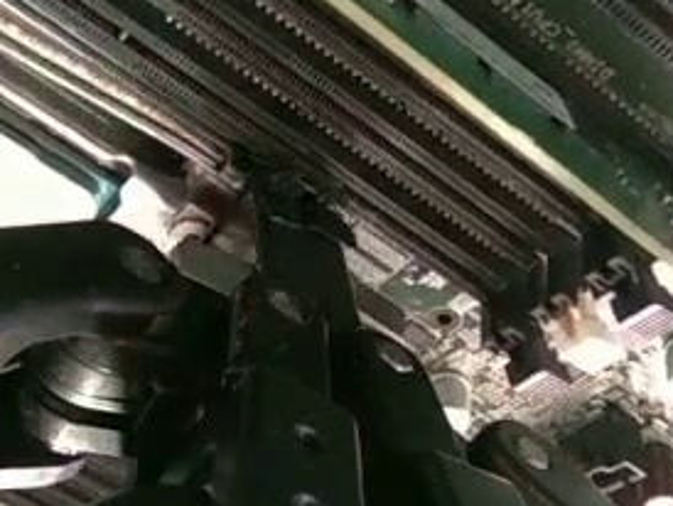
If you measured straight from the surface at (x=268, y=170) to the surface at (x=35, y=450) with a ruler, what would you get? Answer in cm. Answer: Around 5.9 centimeters.
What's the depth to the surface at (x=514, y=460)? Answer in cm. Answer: Around 11.6 centimeters.
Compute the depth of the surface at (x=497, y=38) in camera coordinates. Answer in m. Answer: Around 0.135 meters.
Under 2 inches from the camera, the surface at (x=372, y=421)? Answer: Nope.
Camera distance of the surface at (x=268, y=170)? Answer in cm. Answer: Around 14.6 centimeters.
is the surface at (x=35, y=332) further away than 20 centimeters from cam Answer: Nope.
